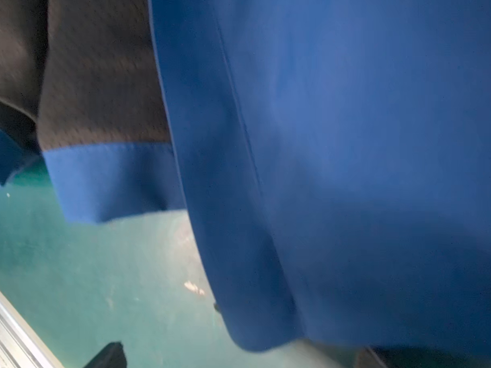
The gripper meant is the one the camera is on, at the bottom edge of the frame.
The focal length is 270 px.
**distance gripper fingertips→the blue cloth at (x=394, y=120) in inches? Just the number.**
3.4

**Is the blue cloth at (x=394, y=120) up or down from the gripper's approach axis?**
up

